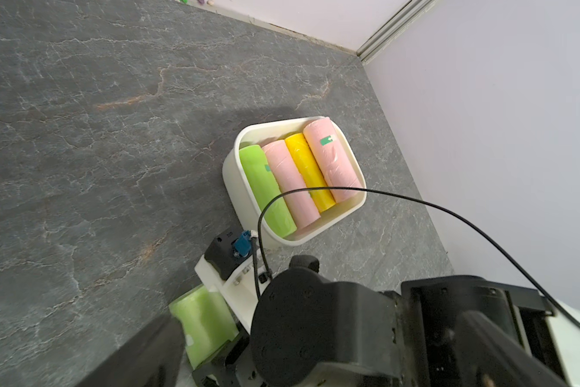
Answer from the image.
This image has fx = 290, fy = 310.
Moving straight along its axis, the tool tip reaches the level of the storage box seen at (230, 182) after 27.7 centimeters.
The TCP must translate sideways to align with the storage box seen at (230, 182), by 11.0 centimeters to the left.
